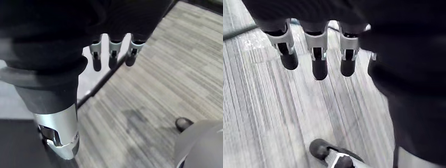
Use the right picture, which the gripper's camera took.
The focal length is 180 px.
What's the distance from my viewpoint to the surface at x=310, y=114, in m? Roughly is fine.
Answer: 0.60 meters
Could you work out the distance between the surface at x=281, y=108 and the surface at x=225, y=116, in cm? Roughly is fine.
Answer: 16 centimeters
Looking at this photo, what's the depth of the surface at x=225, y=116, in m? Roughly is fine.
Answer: 0.56 meters
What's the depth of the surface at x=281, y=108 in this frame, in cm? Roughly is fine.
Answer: 60 centimeters
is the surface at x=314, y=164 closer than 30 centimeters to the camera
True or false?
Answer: false
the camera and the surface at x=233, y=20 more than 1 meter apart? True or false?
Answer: false
